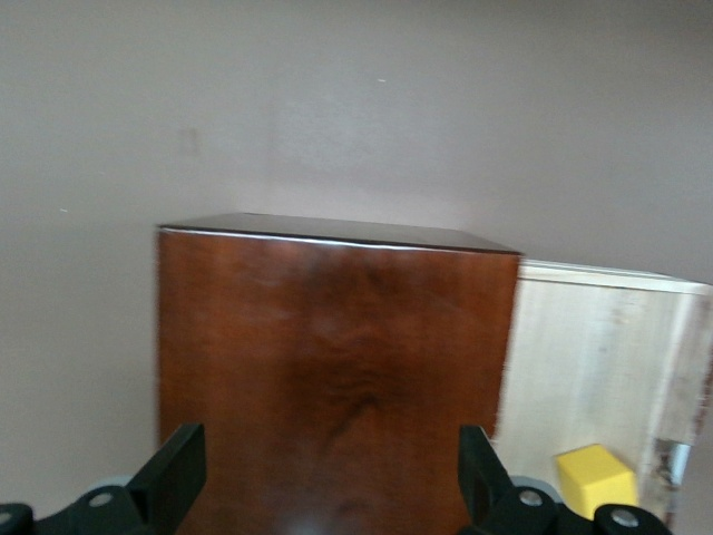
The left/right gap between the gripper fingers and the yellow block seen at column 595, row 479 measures 23 centimeters to the right.
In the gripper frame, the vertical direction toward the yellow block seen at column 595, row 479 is down.
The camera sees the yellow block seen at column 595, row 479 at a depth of 41 centimeters.
